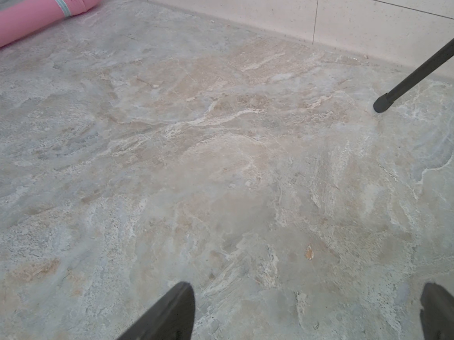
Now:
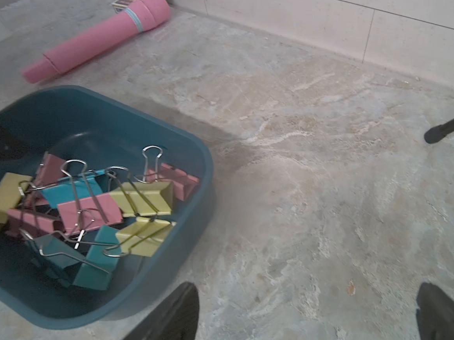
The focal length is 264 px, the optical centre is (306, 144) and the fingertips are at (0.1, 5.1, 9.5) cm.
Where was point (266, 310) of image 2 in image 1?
[222, 285]
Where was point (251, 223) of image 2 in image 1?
[203, 202]
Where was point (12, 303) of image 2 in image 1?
out of view
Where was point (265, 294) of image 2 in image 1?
[220, 270]
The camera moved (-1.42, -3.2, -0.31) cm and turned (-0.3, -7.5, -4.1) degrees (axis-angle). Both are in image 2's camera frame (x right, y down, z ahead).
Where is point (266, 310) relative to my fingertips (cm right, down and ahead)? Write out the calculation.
In image 1: (222, 285)
Lens distortion: small, but non-square pixels can throw off triangulation
Depth ≈ 23.7 cm
Right of the camera ≈ -3.6 cm
Down from the camera ≈ 13.8 cm
From the fingertips = (right, down, depth) - fingertips = (-3.6, 13.8, 23.7) - (0.1, 5.1, 9.5) = (-3.7, 8.7, 14.2) cm
Between the fingers? no
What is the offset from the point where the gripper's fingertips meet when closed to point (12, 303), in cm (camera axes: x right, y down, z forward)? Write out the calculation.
In image 1: out of view, so can't triangulate
Depth ≈ 17.0 cm
Right of the camera ≈ -19.1 cm
Down from the camera ≈ 9.6 cm
From the fingertips = (right, down, depth) - fingertips = (-19.1, 9.6, 17.0) - (0.1, 5.1, 9.5) = (-19.2, 4.5, 7.5) cm
Between the fingers? no
